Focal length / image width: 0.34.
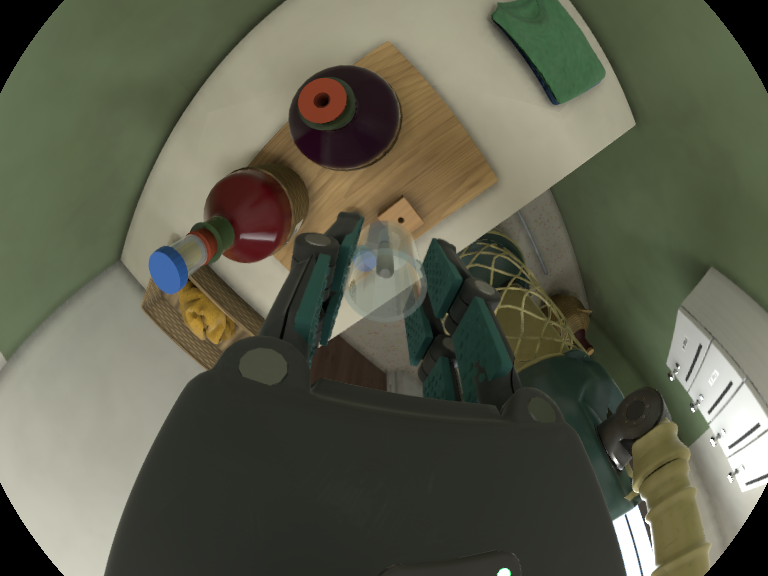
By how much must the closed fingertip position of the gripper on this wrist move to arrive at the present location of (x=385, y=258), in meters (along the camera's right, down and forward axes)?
(0.000, -0.014, 0.015)

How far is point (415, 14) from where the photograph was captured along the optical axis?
0.28m

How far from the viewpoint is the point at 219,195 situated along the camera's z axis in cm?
29.2

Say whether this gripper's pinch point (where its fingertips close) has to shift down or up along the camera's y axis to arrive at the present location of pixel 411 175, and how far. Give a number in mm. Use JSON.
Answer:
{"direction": "up", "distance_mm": 202}

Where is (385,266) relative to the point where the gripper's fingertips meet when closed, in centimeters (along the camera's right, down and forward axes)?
(0.0, -0.9, 0.9)

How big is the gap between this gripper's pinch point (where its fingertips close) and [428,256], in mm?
28

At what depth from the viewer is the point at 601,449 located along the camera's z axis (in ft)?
1.02

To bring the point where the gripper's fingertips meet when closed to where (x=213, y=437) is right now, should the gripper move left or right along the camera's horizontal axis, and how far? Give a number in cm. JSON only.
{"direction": "left", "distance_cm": 2.1}

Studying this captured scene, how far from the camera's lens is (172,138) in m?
0.38

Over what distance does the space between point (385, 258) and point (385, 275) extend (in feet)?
0.04

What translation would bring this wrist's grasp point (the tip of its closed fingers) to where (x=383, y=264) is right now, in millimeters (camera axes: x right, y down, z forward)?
(-1, -10, 9)

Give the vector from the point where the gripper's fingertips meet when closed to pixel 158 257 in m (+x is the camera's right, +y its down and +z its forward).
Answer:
(-0.216, -0.027, 0.052)

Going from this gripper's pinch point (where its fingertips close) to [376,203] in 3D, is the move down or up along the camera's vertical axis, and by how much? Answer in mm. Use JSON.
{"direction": "up", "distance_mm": 156}

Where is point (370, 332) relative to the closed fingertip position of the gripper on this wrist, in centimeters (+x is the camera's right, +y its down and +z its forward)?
(-8.7, 28.8, 151.7)

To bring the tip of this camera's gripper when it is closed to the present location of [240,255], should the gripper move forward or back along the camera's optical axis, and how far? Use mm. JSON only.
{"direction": "forward", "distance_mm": 208}

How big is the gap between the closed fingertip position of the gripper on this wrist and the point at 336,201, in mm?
384

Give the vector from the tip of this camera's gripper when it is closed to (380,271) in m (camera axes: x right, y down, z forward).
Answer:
(-0.002, -0.006, 0.009)

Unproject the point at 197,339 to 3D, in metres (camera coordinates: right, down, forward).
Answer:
(-0.567, 0.157, 0.637)
